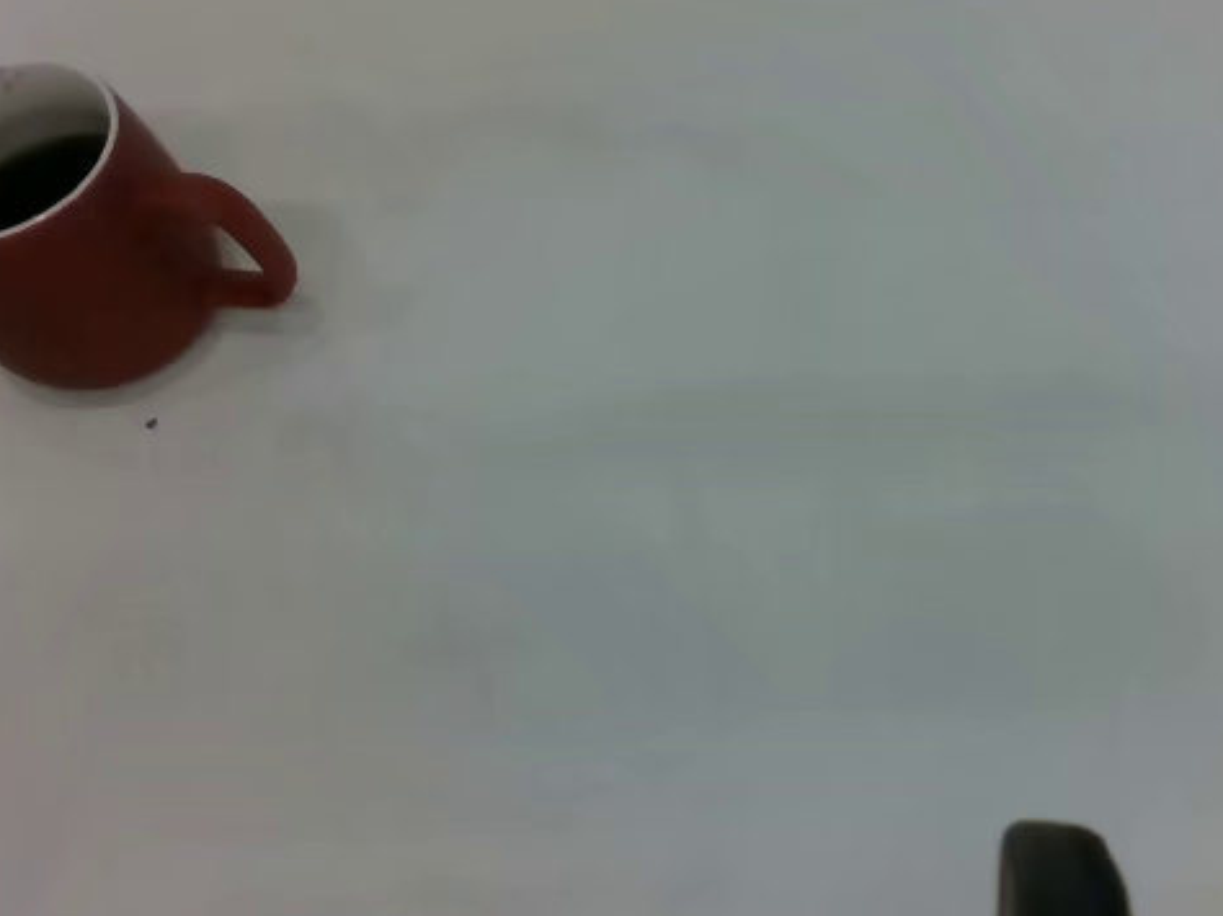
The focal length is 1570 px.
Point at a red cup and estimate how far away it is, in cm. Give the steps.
Location: (70, 256)
Endpoints: (126, 101), (126, 383)
Apparent span = 383 - 101 = 282 px
Actual span ≈ 10.2 cm
Depth = focal length × actual span / apparent span = 1570 × 10.2 / 282 = 56.8 cm
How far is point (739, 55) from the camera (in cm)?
64.6
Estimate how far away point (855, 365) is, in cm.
56.9
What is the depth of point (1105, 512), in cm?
53.4
